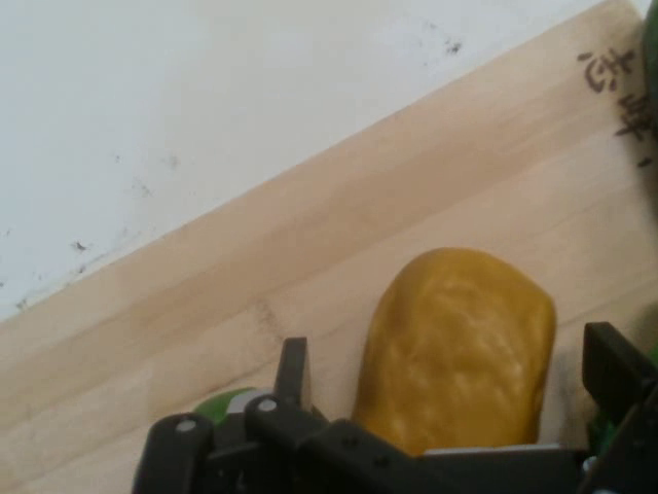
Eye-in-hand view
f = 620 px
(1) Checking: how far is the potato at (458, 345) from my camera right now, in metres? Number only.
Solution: 0.190
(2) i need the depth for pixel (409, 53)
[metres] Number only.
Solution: 0.266
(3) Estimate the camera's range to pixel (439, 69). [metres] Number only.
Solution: 0.262
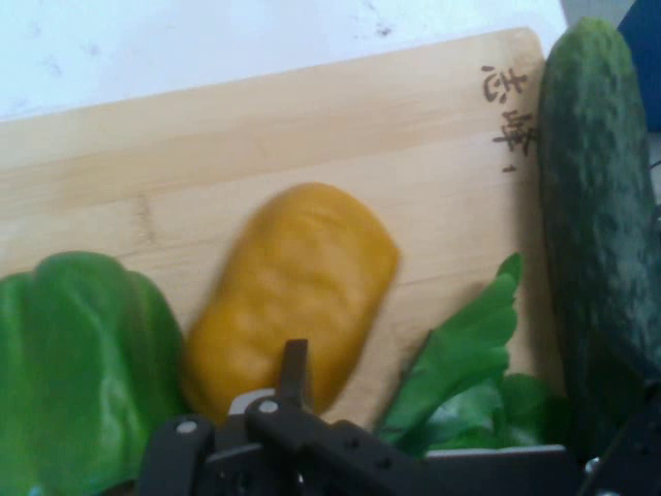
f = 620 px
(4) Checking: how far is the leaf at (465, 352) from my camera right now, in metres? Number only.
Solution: 0.230
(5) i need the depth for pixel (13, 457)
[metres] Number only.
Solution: 0.177
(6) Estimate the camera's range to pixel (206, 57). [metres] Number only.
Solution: 0.285
